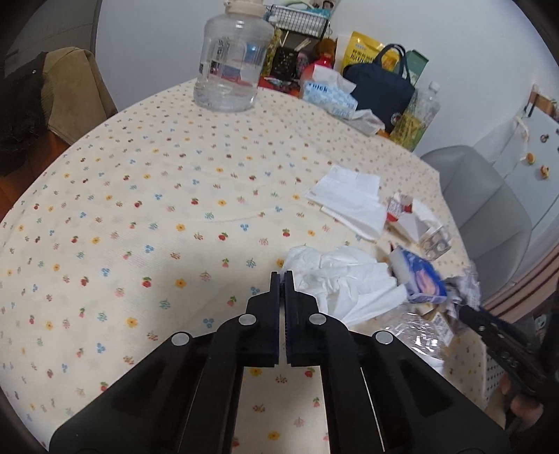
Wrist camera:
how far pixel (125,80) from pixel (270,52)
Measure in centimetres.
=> 97.9 centimetres
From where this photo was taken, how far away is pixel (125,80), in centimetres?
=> 81.5 centimetres
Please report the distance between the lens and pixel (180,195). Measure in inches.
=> 7.4 inches
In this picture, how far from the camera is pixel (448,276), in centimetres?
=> 22.9 centimetres
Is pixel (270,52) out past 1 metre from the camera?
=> No
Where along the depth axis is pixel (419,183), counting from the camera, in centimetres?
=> 38.8 centimetres
